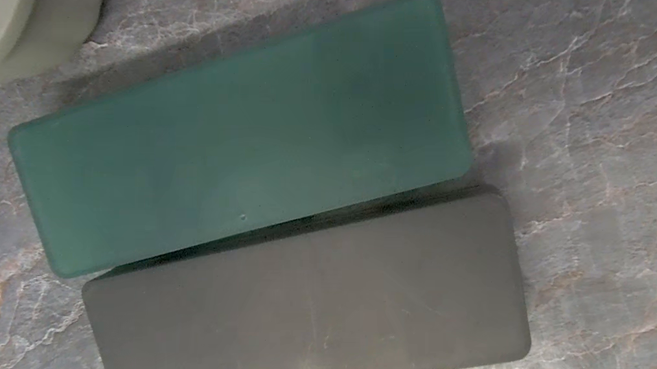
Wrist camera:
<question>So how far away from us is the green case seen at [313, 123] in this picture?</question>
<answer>Approx. 17.1 cm.</answer>
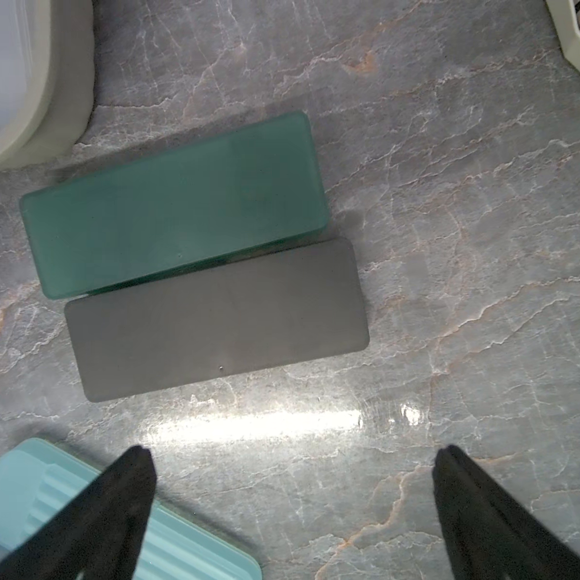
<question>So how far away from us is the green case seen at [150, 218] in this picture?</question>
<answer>Approx. 20.1 cm.</answer>
